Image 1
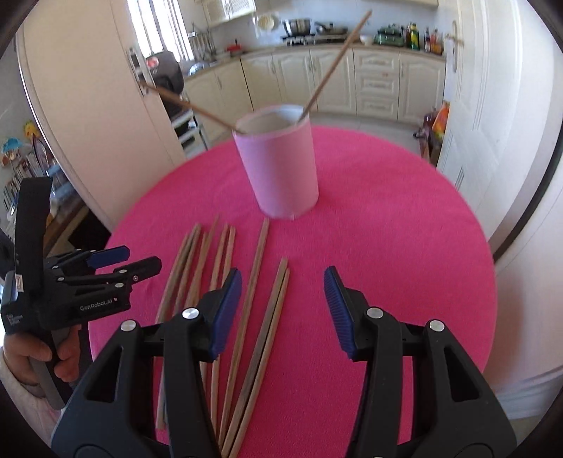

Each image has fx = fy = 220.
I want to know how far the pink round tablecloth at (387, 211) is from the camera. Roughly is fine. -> 233 mm
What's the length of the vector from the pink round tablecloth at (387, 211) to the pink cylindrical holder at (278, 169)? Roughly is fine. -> 135 mm
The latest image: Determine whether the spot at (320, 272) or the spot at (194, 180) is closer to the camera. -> the spot at (320, 272)
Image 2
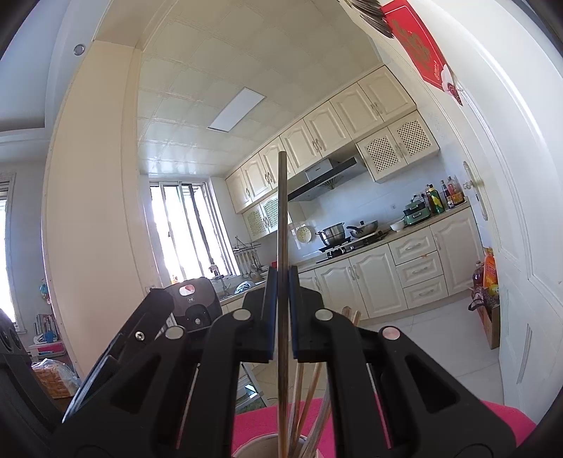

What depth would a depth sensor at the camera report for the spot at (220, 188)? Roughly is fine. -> 3011 mm
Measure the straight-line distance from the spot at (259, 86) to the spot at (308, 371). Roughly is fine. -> 2405 mm
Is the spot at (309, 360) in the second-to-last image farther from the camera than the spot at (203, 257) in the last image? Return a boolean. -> false
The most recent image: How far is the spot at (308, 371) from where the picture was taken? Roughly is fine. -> 1417 mm
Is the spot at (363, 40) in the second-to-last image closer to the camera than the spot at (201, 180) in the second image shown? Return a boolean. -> true
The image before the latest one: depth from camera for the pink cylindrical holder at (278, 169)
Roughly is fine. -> 208 mm
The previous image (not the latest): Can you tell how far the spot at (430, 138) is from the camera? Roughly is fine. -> 1077 mm
